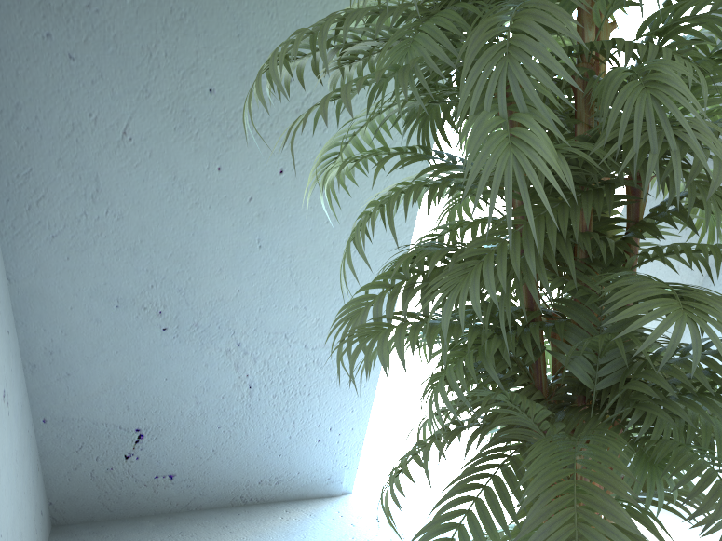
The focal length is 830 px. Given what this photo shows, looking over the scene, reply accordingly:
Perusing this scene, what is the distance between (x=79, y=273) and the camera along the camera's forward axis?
2244 millimetres

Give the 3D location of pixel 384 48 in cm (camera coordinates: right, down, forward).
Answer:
(3, -33, 123)

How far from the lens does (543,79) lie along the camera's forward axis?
99 cm

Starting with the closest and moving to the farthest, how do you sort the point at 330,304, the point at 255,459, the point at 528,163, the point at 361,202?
the point at 528,163, the point at 361,202, the point at 330,304, the point at 255,459

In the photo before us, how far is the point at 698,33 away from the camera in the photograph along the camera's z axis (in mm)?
1310

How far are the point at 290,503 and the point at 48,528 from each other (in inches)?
34.2

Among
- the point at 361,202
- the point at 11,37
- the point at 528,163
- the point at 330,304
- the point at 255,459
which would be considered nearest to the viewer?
the point at 528,163

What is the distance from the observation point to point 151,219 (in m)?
2.18

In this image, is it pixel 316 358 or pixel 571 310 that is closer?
pixel 571 310

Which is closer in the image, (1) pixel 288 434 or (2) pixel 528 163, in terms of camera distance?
(2) pixel 528 163

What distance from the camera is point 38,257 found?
2.18m

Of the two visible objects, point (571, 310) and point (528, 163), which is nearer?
point (528, 163)

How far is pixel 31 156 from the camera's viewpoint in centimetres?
198

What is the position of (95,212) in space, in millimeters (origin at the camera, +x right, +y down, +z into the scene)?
(-683, -148, 2128)

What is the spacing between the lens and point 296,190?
222 centimetres

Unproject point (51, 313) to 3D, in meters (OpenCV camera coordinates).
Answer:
(-0.87, 0.12, 2.32)

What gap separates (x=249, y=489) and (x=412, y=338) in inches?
83.0

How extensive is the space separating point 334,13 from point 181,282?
3.95 ft

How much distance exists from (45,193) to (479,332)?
1251mm

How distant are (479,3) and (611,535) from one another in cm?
74

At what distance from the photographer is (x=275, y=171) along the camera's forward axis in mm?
2164

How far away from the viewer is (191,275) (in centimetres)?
234

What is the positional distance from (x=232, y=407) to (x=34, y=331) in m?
0.70
